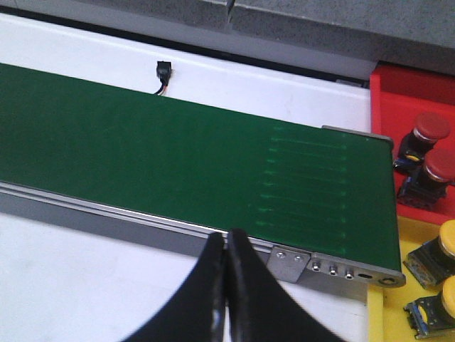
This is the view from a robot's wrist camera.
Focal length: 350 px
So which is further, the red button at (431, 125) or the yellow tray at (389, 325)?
The red button is the more distant one.

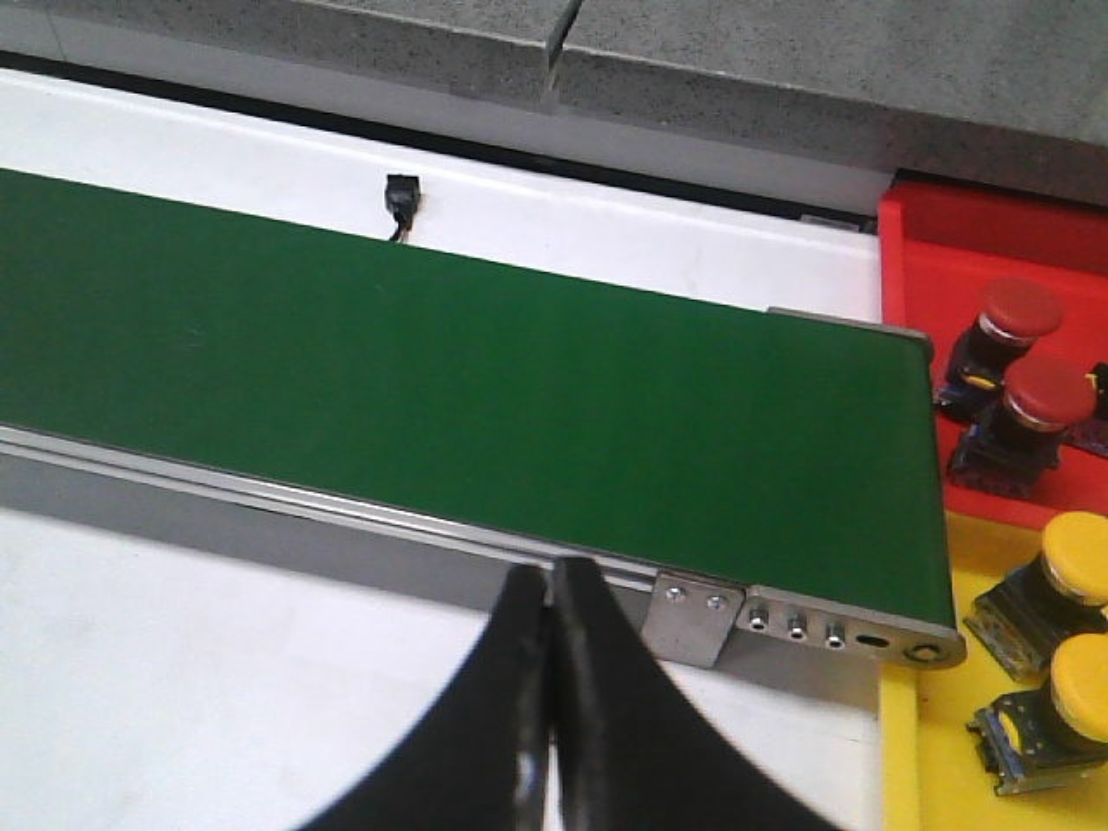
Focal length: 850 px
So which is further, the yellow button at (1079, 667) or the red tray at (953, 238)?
The red tray is the more distant one.

